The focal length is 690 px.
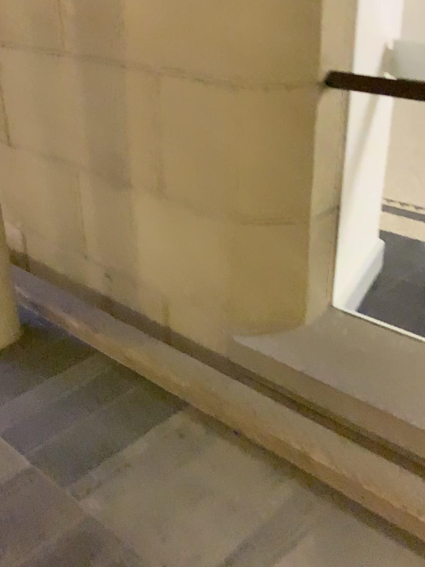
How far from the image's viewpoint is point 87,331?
248cm

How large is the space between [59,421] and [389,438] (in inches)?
38.9

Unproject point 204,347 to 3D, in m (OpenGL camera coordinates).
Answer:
(-0.03, -0.23, -2.48)

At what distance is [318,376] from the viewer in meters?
2.13

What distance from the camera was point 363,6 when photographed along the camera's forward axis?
2.02 meters

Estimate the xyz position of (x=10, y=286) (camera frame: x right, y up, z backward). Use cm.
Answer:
(-81, -1, -273)

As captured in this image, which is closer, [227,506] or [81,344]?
[227,506]

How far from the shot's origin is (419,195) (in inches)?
150

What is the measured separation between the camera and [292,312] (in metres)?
2.32

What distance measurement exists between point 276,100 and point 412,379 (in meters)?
0.91

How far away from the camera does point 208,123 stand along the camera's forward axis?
2115mm

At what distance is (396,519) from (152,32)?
1.56 metres

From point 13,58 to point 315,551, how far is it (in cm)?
213

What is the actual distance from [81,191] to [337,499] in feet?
5.03

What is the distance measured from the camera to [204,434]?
81.0 inches

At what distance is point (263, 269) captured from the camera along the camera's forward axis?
2248 millimetres

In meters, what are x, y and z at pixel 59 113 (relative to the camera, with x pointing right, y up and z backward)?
(-0.59, 0.65, -2.63)

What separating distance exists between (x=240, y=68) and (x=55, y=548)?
1380 millimetres

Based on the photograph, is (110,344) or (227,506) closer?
(227,506)

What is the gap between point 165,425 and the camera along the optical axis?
82.6 inches
